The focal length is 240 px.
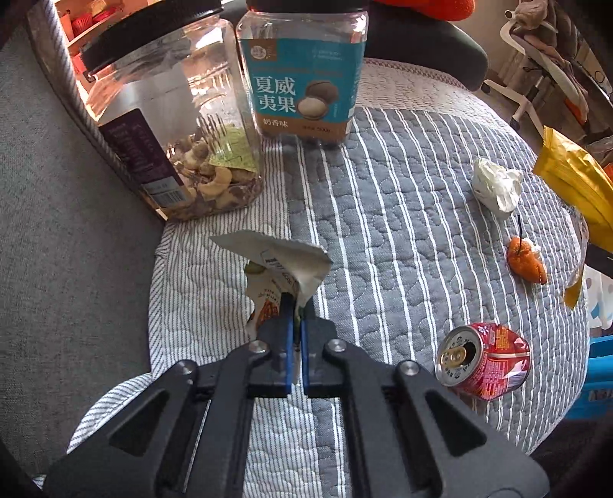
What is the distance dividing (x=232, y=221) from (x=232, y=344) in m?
0.097

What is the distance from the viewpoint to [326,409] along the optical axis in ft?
0.445

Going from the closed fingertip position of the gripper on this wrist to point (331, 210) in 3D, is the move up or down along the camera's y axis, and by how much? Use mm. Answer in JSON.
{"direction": "up", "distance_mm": 60}

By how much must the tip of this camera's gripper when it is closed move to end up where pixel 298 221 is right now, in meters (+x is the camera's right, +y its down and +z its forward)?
(0.003, -0.050, 0.058)

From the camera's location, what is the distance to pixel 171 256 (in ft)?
0.565

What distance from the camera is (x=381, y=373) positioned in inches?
2.64

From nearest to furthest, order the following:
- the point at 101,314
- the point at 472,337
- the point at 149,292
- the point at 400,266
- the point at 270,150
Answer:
the point at 101,314
the point at 472,337
the point at 149,292
the point at 400,266
the point at 270,150

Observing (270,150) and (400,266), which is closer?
(400,266)

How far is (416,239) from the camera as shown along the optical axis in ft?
0.606

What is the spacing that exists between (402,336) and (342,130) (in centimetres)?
17.9

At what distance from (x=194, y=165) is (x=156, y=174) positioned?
1.44 inches

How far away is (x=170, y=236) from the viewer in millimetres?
181

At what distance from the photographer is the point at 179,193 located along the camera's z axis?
158mm

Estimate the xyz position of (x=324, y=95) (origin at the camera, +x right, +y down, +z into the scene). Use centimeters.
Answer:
(2.2, -11.2, 15.6)

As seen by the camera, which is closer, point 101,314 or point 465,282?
point 101,314

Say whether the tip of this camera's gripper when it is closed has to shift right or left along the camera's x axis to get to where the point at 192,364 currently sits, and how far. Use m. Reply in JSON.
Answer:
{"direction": "left", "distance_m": 0.035}

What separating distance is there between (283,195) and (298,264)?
10.3 cm

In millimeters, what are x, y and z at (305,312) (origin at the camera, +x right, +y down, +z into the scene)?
(4, 32, 102)

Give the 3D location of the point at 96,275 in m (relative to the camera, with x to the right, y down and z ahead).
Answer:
(-0.112, 0.020, 0.096)

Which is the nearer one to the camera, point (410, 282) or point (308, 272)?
point (308, 272)

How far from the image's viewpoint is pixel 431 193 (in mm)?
201

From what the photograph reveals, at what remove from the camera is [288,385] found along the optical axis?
6.6 cm

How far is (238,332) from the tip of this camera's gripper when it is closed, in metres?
0.057

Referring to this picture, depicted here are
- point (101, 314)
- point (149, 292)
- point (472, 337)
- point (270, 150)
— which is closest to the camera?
point (101, 314)

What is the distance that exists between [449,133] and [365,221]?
18.5cm

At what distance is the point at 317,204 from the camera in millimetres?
194
